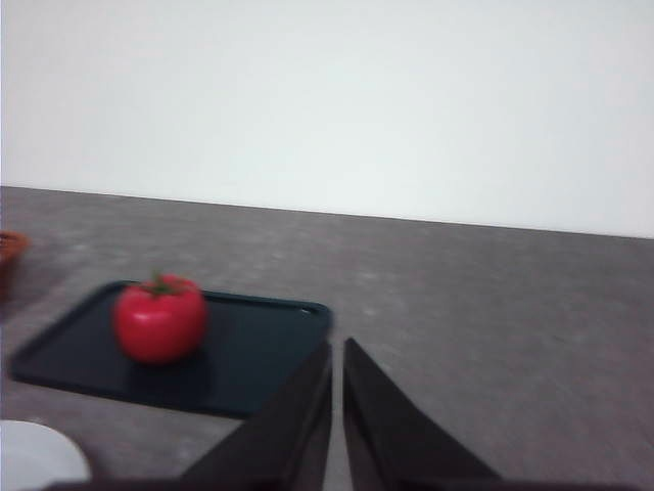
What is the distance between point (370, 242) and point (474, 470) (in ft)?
1.948

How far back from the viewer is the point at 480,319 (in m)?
0.488

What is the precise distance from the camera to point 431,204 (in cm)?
72.6

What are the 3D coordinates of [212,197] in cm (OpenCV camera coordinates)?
(-21.2, -8.0, 79.3)

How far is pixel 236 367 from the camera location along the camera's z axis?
0.410m

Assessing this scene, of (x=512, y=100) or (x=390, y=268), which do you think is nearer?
(x=390, y=268)

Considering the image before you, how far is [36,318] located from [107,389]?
0.168 metres

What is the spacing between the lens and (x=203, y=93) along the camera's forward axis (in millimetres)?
723

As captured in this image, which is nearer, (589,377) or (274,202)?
(589,377)

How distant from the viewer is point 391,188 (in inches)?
28.64

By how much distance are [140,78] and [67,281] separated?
35.7 centimetres

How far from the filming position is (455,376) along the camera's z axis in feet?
1.335

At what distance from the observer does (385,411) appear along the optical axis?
84 millimetres

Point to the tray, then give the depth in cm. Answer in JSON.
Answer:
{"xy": [245, 352], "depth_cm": 43.0}

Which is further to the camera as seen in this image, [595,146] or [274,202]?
[274,202]

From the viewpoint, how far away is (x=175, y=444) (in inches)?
13.32

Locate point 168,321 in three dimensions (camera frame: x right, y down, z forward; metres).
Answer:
(-0.138, 0.064, 0.381)

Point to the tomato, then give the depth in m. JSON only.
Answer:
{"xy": [158, 319], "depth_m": 0.378}

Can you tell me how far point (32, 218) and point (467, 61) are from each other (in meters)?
0.694
